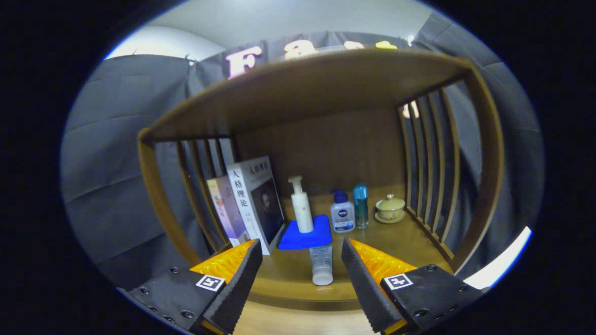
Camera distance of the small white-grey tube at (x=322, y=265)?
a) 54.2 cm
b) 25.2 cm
b) 25.2 cm
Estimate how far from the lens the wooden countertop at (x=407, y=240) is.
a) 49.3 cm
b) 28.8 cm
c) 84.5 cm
b) 28.8 cm
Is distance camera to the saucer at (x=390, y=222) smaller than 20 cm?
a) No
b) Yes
a) No
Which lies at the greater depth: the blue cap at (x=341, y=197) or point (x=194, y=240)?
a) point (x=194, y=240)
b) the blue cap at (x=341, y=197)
a) point (x=194, y=240)
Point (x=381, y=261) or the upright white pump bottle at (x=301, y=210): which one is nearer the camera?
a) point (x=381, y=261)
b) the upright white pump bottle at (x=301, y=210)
a) point (x=381, y=261)
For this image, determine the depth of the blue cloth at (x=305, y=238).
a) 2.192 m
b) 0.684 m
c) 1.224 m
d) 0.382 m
d) 0.382 m
